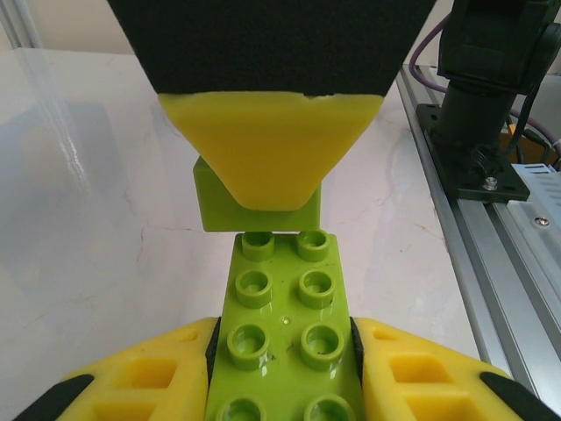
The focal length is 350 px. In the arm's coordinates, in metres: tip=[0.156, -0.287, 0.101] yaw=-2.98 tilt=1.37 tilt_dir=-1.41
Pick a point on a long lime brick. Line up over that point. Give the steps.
Long lime brick: pixel (282, 307)
Going straight down, the gripper lands at: (286, 338)
Offset right in the picture: about -0.001 m
Offset up in the picture: about -0.001 m
Picture right, in the arm's axes = (cos(yaw), sin(yaw)) = (cos(-2.98), sin(-2.98)) = (-0.987, -0.161)
Picture up, in the arm's axes = (-sin(yaw), cos(yaw)) = (0.161, -0.987)
Move = offset right * picture right + offset up * picture up = -0.001 * (-0.987, -0.161) + (-0.001) * (0.161, -0.987) = (0.001, 0.001) m
New position = tip + move = (0.156, -0.287) + (0.001, 0.001) = (0.157, -0.286) m
Length of the move = sqrt(0.001^2 + 0.001^2) = 0.001 m
Lined up before moving (within 0.02 m)? 0.001 < 0.02, so yes
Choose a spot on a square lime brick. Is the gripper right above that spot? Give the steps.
Square lime brick: pixel (256, 222)
Going straight down, the gripper lands at: (286, 338)
Offset right in the picture: about -0.008 m
Offset up in the picture: about 0.020 m
Picture right, in the arm's axes = (cos(yaw), sin(yaw)) = (cos(-2.98), sin(-2.98)) = (-0.987, -0.161)
Picture up, in the arm's axes = (-sin(yaw), cos(yaw)) = (0.161, -0.987)
Move = offset right * picture right + offset up * picture up = -0.008 * (-0.987, -0.161) + 0.020 * (0.161, -0.987) = (0.011, -0.018) m
New position = tip + move = (0.156, -0.287) + (0.011, -0.018) = (0.167, -0.305) m
Length of the move = sqrt(0.011^2 + (-0.018)^2) = 0.021 m
Lined up (within 0.02 m)? 0.021 >= 0.02, so no
